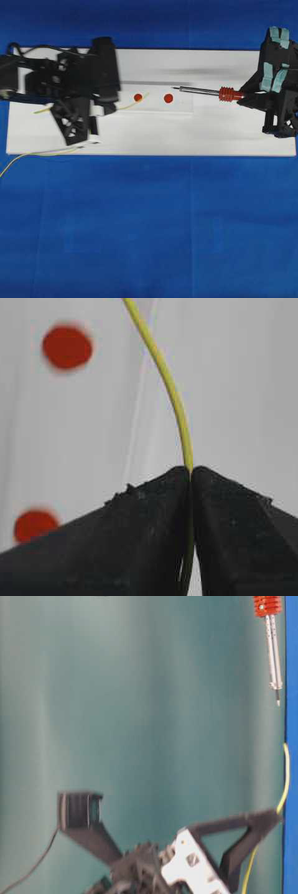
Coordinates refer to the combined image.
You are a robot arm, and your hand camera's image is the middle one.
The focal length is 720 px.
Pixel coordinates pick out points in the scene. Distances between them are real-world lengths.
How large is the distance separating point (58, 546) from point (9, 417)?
156 mm

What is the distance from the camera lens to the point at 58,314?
0.242 metres

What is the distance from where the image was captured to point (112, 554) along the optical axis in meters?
0.087

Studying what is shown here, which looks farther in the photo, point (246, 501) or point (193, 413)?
point (193, 413)

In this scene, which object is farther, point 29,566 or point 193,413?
point 193,413

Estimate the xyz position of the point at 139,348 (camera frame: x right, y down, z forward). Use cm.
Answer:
(-0.3, -3.3, 24.2)

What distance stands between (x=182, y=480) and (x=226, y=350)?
127mm

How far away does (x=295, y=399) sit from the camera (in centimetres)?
26.7

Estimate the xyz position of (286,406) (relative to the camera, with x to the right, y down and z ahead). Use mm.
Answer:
(51, -15, 266)

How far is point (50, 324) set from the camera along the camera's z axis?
24.2 centimetres

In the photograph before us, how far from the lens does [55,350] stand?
0.240m

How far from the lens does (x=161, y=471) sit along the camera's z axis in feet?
0.864

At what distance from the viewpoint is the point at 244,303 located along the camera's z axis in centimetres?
27.0

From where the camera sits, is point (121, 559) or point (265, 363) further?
point (265, 363)

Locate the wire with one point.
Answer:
(154, 351)

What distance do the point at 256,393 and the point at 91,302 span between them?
0.070 metres

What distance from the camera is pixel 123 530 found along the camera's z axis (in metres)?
0.100
